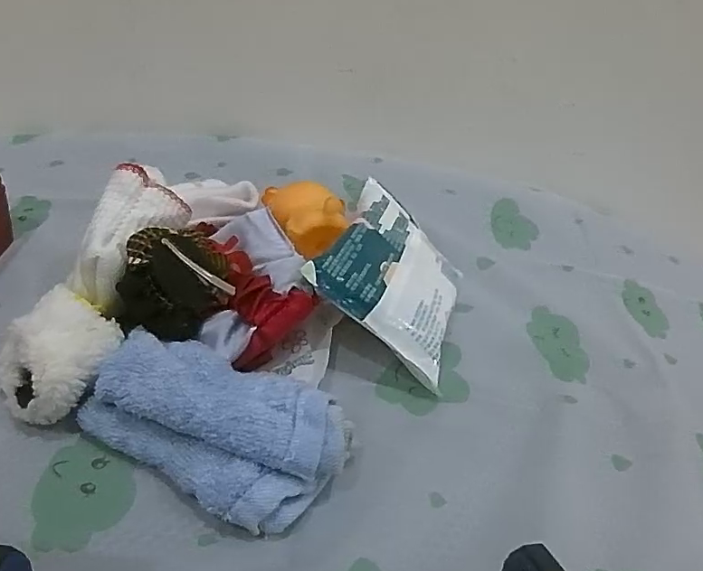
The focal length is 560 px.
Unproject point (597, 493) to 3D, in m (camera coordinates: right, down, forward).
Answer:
(0.127, 0.097, 0.249)

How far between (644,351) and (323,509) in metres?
0.27

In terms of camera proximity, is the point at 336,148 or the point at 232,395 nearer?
the point at 232,395

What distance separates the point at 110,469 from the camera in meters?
0.21

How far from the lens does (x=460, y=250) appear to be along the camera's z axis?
0.41m

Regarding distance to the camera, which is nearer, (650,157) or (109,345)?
(109,345)

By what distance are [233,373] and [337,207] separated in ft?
0.57

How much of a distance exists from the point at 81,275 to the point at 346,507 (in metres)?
0.17

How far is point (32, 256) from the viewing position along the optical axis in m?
0.34

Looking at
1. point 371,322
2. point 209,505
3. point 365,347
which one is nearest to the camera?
point 209,505

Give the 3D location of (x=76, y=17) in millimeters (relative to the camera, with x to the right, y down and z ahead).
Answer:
(-244, -269, 446)

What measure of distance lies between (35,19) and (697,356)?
0.65 metres

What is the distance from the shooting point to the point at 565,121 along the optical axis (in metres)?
0.48

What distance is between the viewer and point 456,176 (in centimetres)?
51.5

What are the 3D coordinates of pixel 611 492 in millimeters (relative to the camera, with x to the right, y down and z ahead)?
(136, 98, 251)

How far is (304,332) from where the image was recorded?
0.944 feet

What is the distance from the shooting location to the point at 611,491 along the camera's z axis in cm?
25.2

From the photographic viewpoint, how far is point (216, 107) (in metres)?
0.50

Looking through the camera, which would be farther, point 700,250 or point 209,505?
point 700,250

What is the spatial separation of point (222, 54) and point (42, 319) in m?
0.34

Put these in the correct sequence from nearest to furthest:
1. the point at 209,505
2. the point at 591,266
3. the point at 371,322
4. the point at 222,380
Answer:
1. the point at 209,505
2. the point at 222,380
3. the point at 371,322
4. the point at 591,266

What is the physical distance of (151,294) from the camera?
0.24 m

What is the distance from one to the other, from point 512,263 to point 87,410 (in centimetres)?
31.5
